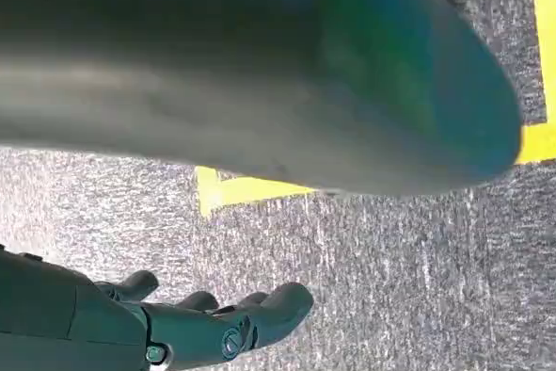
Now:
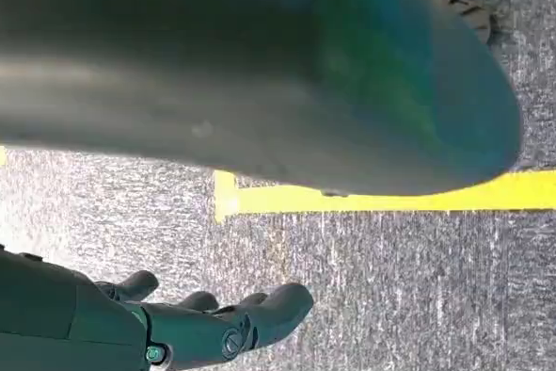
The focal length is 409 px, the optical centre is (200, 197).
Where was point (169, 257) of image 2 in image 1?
[159, 257]
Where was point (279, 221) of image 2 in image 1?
[264, 208]
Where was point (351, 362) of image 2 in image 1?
[347, 337]
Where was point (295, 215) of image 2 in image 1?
[279, 200]
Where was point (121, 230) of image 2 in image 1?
[108, 236]
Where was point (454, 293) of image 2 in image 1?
[438, 256]
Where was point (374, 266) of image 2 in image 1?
[360, 240]
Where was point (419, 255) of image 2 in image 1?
[401, 224]
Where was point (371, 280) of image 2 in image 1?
[358, 254]
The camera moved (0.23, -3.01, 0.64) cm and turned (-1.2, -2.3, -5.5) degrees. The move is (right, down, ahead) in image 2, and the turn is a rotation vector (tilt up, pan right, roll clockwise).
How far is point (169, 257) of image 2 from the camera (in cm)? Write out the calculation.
Same point in image 1: (159, 257)
Lens distortion: small
Corrected for the turn = (159, 257) rotated by (1.2, 2.3, 5.5) degrees = (170, 245)
Parallax in y = 245 - 257 = -12 px
Pixels from centre = 245 - 197 = 48 px
Depth = (focal length * move down - pixels from centre * move ahead) / parallax = (409 * (-3.01) - 48 * 0.64) / (-12) = (-1231.09 - 30.72) / (-12) = -1261.81 / (-12) = 105.2 cm
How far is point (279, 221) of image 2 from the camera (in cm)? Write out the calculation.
Same point in image 1: (264, 208)
Lens distortion: small
Corrected for the turn = (264, 208) rotated by (1.2, 2.3, 5.5) degrees = (280, 206)
Parallax in y = 206 - 221 = -15 px
Pixels from centre = 206 - 197 = 9 px
Depth = (focal length * move down - pixels from centre * move ahead) / parallax = (409 * (-3.01) - 9 * 0.64) / (-15) = (-1231.09 - 5.76) / (-15) = -1236.85 / (-15) = 82.5 cm
